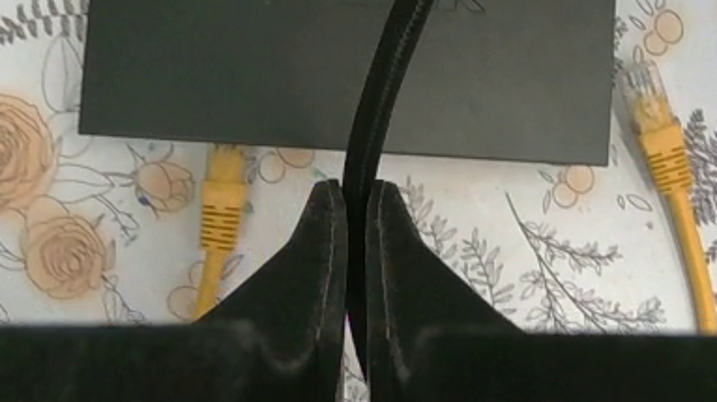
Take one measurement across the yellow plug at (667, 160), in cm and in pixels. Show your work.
Physical size ≈ 8.6 cm
Opposite edges: (637, 63), (716, 311)
Size in the image = sqrt((716 - 637)^2 + (311 - 63)^2) = 260 px
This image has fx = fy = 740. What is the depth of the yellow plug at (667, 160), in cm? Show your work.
Depth = focal length * physical size / size in the image = 740 * 8.6 / 260 = 24.5 cm
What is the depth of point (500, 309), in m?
0.242
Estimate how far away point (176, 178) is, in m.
0.241
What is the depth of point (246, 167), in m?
0.242
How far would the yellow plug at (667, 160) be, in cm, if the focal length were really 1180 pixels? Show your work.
Depth = focal length * physical size / size in the image = 1180 * 8.6 / 260 = 39.0 cm
